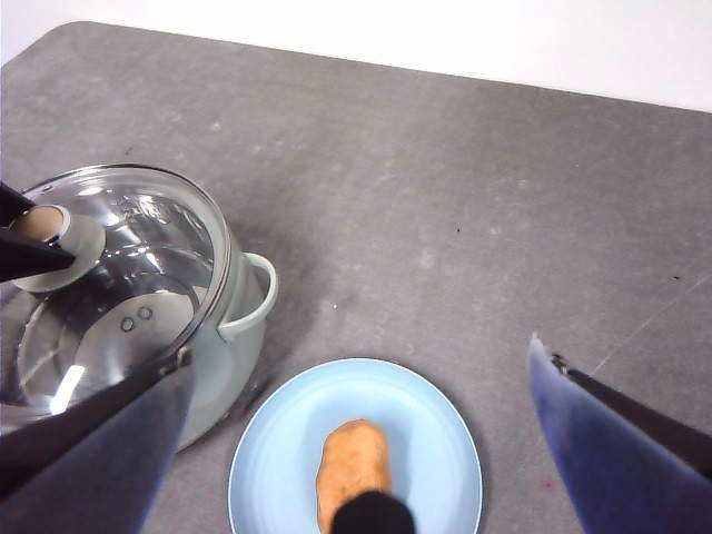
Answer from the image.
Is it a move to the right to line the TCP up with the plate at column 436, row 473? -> yes
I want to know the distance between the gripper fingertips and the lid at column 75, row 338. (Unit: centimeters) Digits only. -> 44.6
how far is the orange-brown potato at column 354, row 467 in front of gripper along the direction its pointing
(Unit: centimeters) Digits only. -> 17.6
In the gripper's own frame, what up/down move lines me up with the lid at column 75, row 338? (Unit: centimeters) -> 16.7 down
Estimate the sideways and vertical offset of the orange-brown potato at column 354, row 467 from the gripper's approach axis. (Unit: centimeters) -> 0.7 left, 20.1 down
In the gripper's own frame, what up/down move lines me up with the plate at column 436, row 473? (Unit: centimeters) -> 24.0 down
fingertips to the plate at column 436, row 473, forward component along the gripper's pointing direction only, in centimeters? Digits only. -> 21.1
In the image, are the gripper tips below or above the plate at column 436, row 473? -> above
